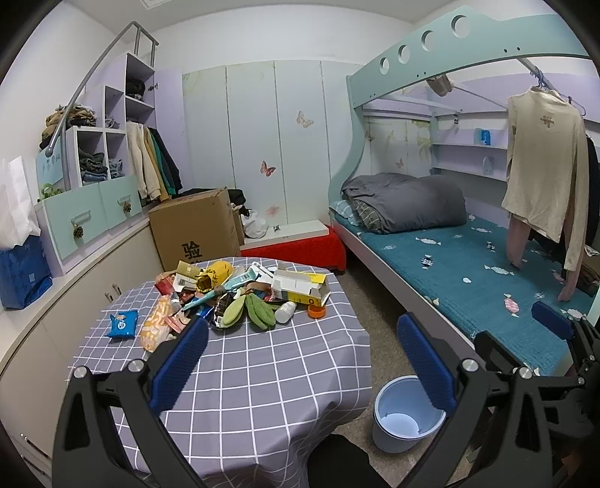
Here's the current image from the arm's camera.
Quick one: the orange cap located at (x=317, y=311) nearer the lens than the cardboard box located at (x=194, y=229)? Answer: Yes
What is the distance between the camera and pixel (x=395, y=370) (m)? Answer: 0.966m or so.
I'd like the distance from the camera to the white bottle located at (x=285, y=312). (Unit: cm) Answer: Looks like 36.3cm.
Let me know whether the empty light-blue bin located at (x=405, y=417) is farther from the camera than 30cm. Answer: Yes
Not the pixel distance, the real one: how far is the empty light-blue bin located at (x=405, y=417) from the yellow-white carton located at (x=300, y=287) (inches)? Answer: About 32.6in apart.
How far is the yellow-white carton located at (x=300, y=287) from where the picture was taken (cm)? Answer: About 38.4cm from the camera.
